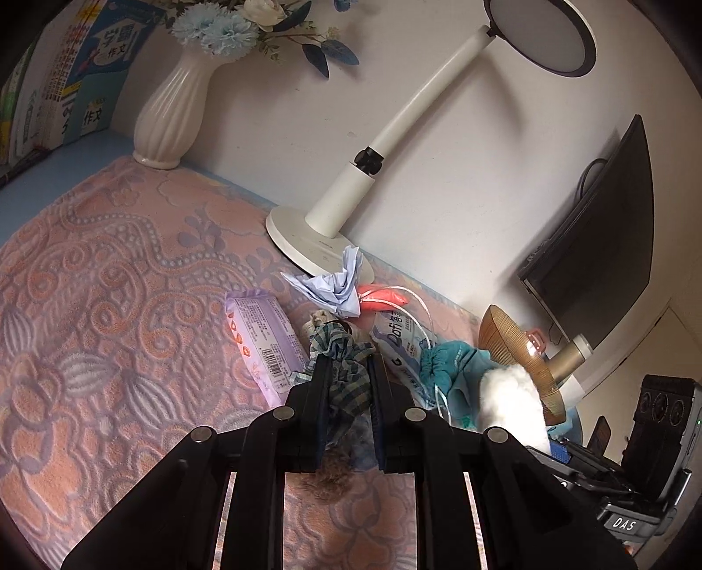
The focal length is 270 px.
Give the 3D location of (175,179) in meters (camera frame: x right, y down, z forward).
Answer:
(-0.204, -0.134, 0.251)

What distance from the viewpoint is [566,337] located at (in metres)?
0.660

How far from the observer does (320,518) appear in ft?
0.368

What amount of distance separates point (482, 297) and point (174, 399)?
656 millimetres

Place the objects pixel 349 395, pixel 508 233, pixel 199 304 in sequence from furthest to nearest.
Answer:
pixel 508 233 > pixel 199 304 > pixel 349 395

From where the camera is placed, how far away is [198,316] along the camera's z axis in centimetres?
16.0

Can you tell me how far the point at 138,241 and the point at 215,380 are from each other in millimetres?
122

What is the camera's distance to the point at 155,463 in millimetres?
83

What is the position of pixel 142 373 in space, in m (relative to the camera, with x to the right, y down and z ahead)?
(-0.111, 0.044, 0.109)

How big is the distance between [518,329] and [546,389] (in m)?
0.150

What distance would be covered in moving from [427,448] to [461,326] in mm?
452

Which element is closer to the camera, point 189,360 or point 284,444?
point 284,444

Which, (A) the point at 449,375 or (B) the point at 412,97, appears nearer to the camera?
(A) the point at 449,375

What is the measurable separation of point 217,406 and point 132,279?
0.330 feet

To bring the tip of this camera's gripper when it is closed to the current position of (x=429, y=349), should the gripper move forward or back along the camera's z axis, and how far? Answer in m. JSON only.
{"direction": "forward", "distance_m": 0.094}

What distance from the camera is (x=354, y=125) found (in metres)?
0.330

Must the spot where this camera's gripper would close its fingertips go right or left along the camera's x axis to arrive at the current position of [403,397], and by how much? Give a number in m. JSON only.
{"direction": "right", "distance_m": 0.020}

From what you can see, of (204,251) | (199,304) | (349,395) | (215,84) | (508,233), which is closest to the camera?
(349,395)

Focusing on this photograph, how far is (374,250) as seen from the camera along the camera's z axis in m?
0.479

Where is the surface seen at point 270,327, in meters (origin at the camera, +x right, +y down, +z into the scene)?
(-0.050, 0.022, 0.168)

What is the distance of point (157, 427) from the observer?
97 mm

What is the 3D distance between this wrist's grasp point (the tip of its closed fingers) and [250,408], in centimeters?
6.7

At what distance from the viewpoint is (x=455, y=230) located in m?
0.474

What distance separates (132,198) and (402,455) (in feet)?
0.901

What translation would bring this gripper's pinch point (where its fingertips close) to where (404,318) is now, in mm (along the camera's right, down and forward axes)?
(57, -8, 139)

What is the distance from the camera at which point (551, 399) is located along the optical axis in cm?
39.6
